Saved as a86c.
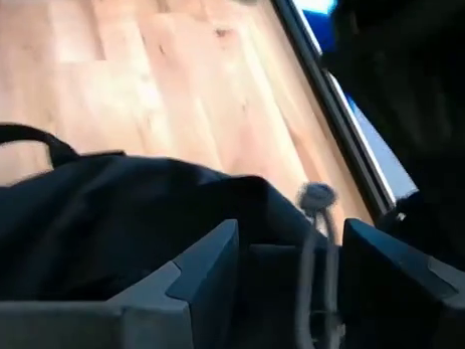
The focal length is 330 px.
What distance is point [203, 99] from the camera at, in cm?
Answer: 37.8
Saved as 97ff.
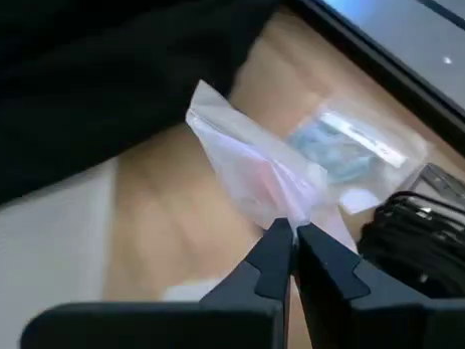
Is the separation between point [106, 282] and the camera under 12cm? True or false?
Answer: false
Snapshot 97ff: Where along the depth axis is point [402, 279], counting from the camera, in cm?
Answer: 18.8
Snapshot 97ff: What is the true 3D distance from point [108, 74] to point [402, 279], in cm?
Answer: 23.5
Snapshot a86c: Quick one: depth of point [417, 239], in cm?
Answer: 10.8
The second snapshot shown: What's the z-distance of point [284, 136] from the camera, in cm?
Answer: 27.7
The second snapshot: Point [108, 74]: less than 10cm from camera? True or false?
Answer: false
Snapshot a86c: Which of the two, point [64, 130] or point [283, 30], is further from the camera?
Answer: point [283, 30]
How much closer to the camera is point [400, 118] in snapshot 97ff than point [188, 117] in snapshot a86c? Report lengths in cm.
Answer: 8.8
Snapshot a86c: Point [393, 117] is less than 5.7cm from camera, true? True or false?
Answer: false
